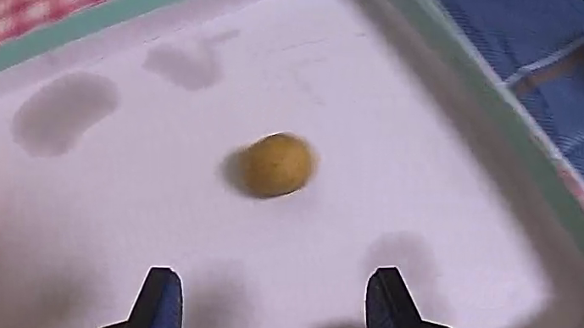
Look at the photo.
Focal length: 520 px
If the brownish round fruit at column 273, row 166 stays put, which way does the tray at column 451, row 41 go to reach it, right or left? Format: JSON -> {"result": "left"}
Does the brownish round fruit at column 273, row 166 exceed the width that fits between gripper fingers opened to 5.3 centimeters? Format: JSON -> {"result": false}
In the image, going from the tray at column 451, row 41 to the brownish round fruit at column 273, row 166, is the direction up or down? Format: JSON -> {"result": "down"}
